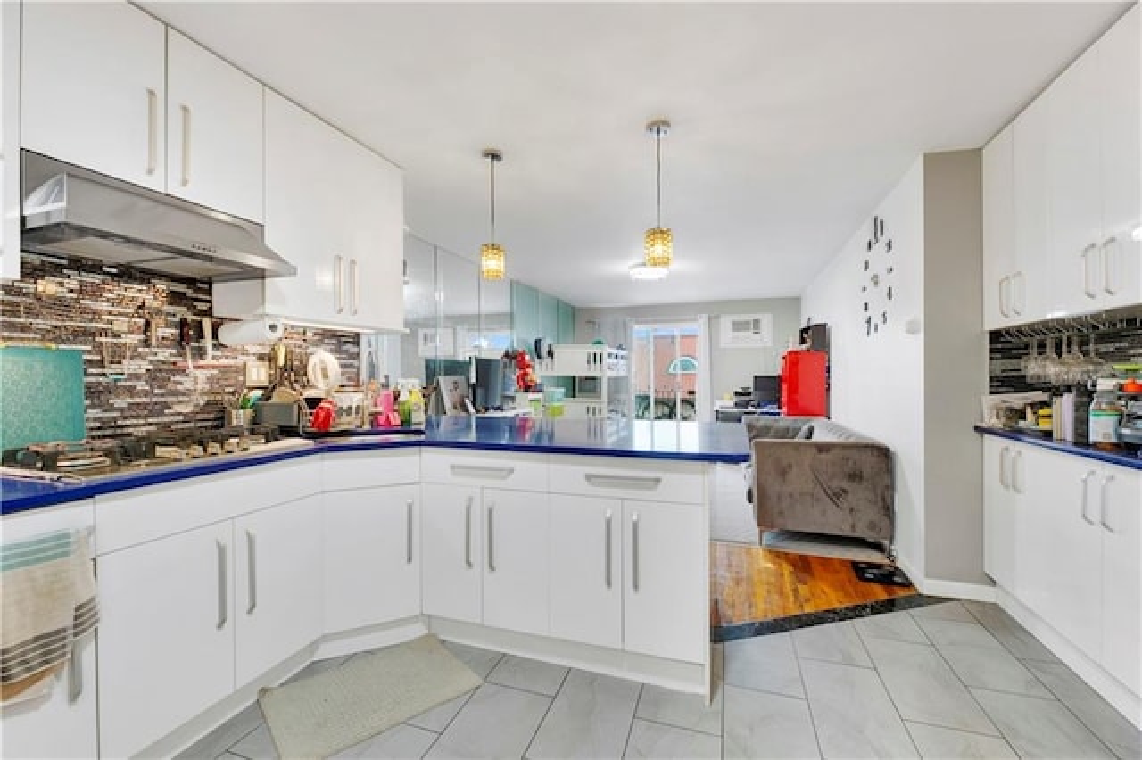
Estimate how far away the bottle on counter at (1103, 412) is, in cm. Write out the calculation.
Endpoints: (1106, 378), (1104, 447)
Physical size ≈ 26.2 cm
Size in pixels = sqrt((1106 - 1104)^2 + (447 - 378)^2) = 69 px
Focal length ≈ 500 px
Depth = focal length * physical size / size in pixels = 500 * 26.2 / 69 = 189.9 cm
